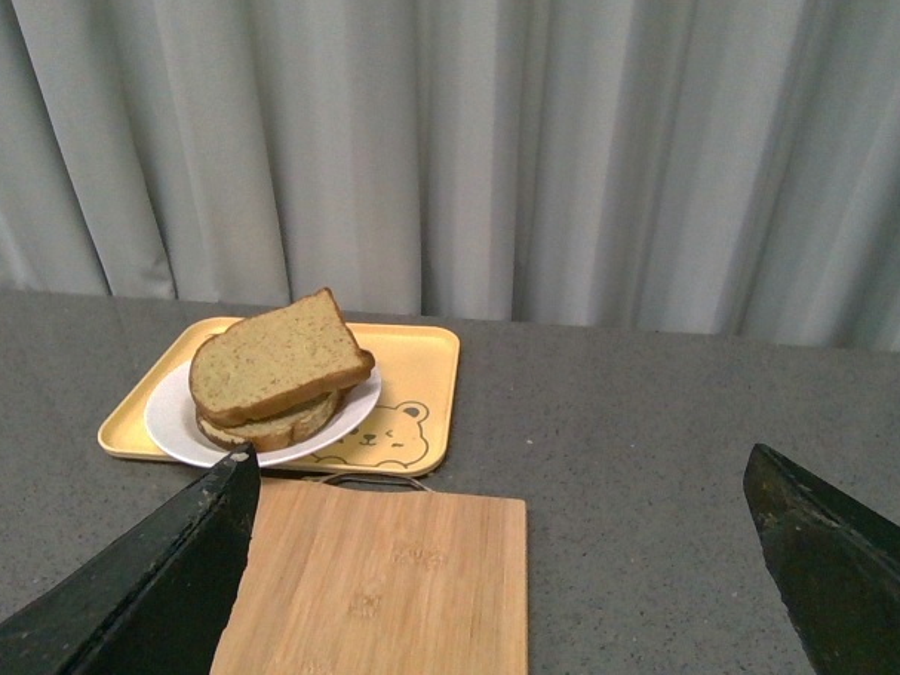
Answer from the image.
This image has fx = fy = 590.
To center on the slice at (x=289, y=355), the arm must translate left.
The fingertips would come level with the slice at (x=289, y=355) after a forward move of thirty-four centimetres.
